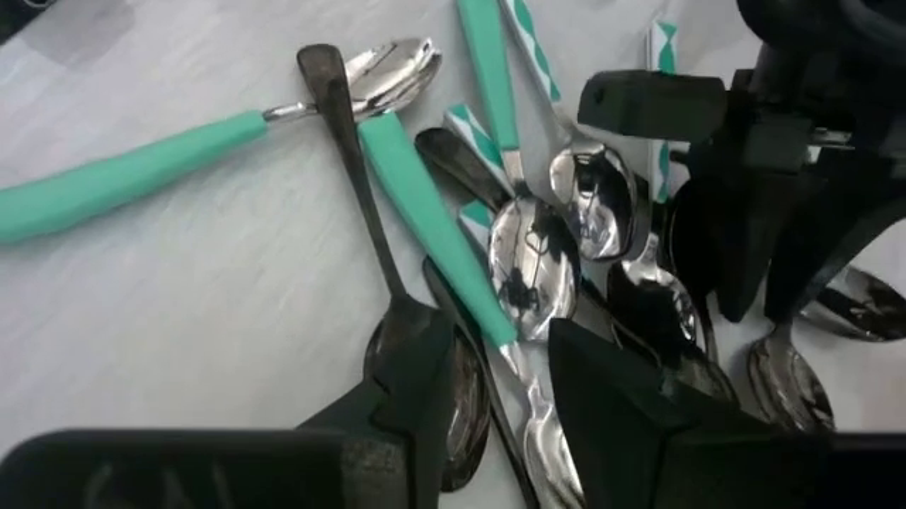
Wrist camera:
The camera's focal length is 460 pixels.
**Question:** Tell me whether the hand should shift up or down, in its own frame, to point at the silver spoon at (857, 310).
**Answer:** down

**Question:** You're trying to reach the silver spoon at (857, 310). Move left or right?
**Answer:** right

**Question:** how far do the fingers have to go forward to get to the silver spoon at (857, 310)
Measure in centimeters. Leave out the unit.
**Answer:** 9

